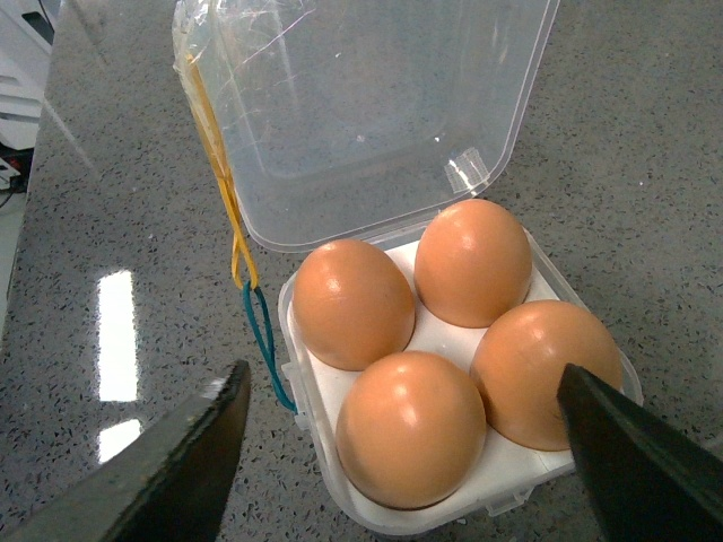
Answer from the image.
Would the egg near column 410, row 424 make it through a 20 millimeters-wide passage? No
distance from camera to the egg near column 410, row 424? ~112 millimeters
